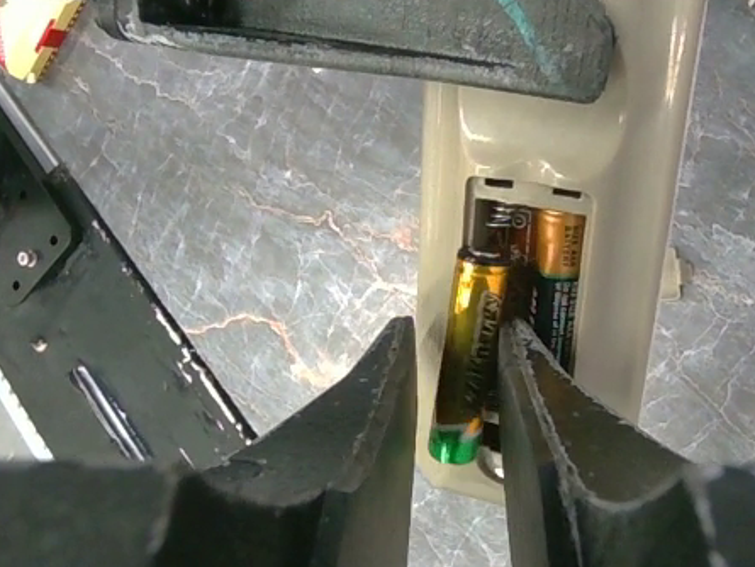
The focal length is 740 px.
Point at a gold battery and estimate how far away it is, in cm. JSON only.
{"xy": [482, 270], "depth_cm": 13.9}
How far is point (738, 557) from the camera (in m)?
0.034
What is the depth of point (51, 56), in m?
0.461
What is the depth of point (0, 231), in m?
0.458
